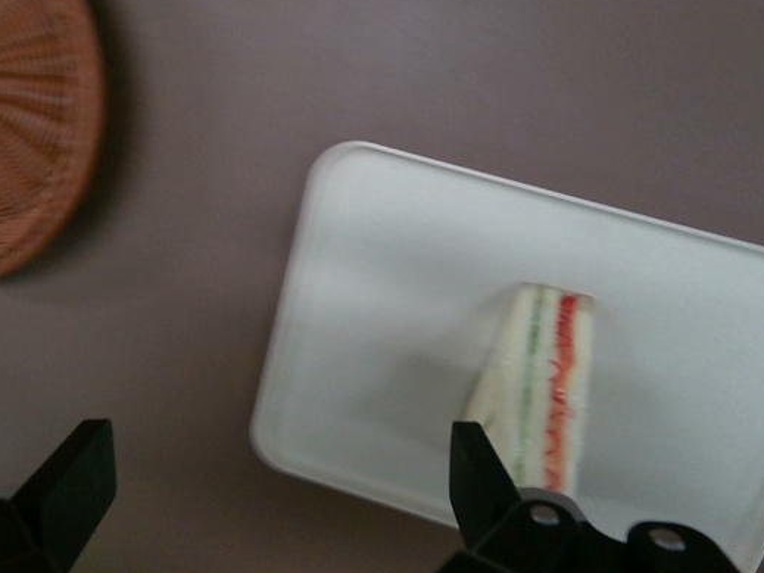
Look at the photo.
Question: left or right to line up w/ the sandwich at pixel x=539, y=377?
Answer: The answer is right.

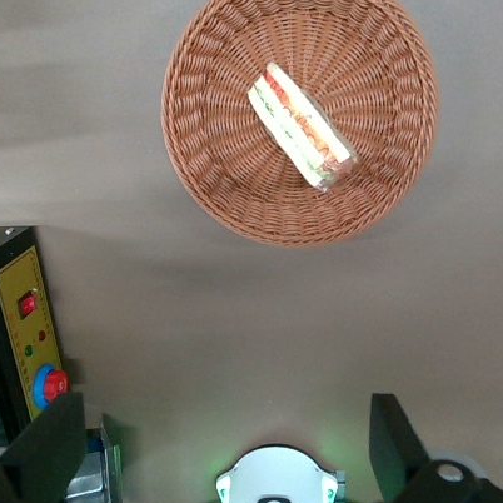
Question: left or right to line up w/ the basket at pixel x=208, y=164?
Answer: The answer is left.

